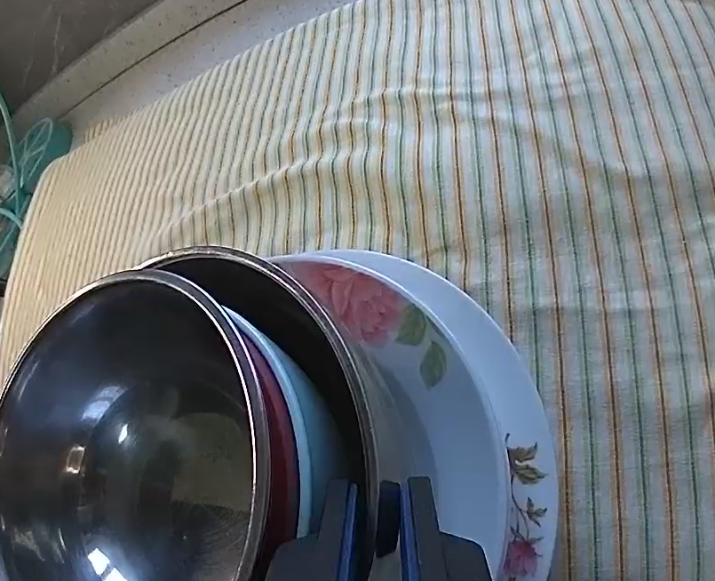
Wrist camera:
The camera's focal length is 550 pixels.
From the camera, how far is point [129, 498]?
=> 153 millimeters.
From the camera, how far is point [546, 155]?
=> 229 millimeters.
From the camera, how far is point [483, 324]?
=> 184 millimeters.
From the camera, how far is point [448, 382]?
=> 164 millimeters.
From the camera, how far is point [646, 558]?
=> 155 millimeters.
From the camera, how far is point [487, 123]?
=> 247 millimeters.
